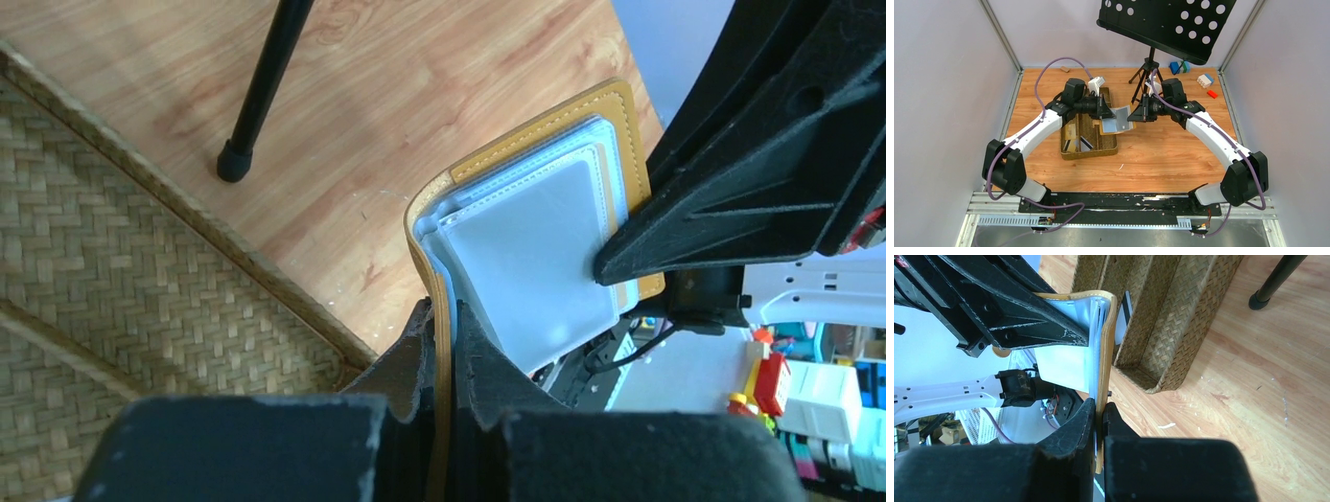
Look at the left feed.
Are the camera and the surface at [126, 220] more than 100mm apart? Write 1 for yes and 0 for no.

1

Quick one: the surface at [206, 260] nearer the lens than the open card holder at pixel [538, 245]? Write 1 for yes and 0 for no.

0

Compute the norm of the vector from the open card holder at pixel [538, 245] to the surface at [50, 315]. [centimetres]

24.7cm.

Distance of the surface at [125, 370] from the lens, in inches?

9.7in.

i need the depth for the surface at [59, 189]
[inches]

9.1in.

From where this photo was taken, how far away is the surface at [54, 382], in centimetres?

22.6cm.

